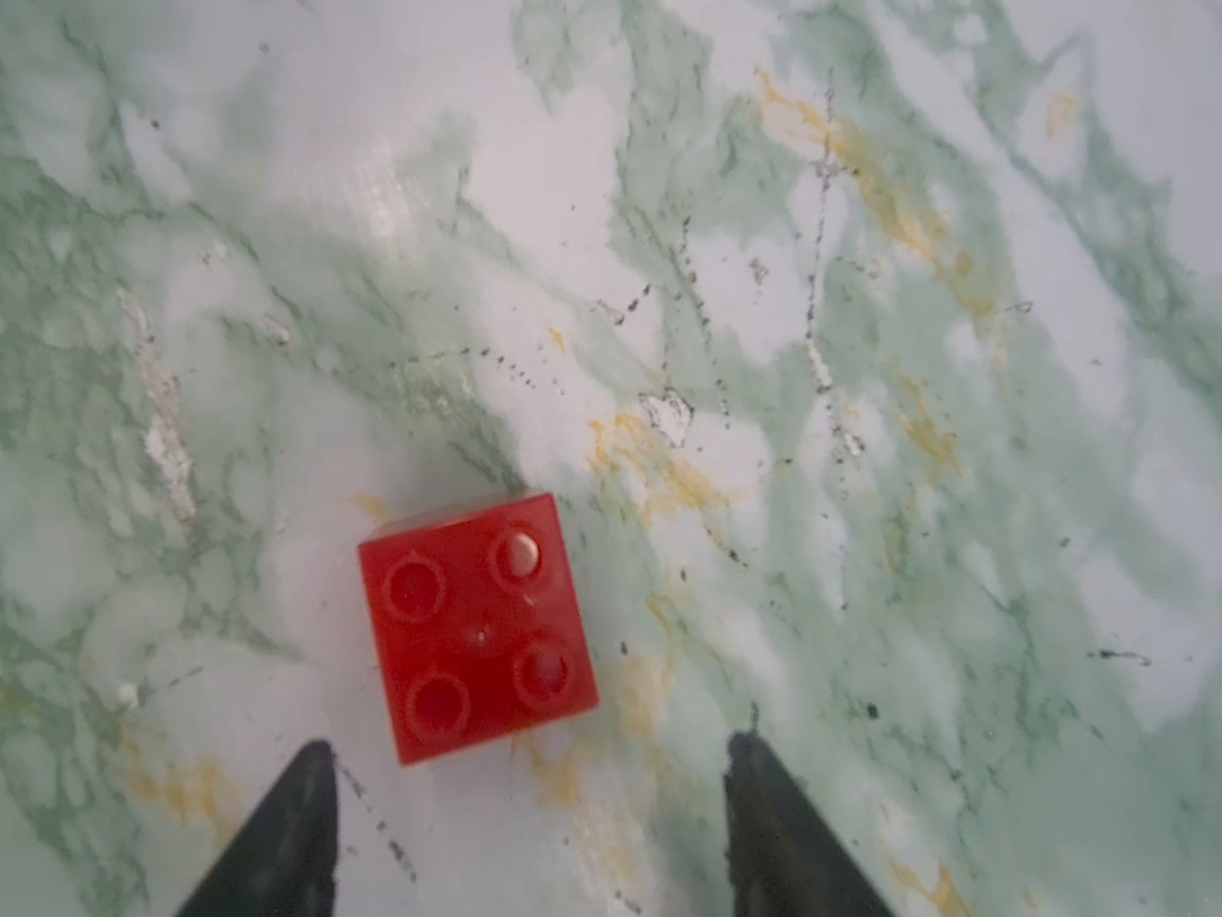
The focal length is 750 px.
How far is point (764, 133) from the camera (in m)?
0.173
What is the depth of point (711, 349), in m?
0.165
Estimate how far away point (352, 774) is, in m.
0.146
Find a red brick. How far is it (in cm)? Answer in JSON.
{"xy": [476, 622], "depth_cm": 11.8}
